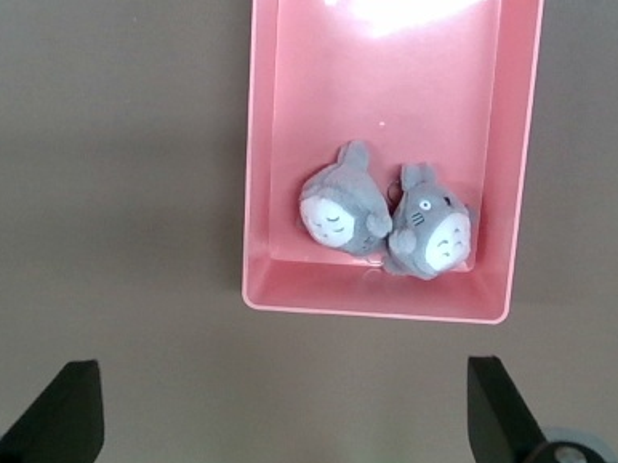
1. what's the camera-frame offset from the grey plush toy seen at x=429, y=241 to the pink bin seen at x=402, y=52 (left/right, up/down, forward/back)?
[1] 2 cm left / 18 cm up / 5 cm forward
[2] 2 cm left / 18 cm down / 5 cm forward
[1]
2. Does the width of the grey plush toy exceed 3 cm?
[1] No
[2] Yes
[2]
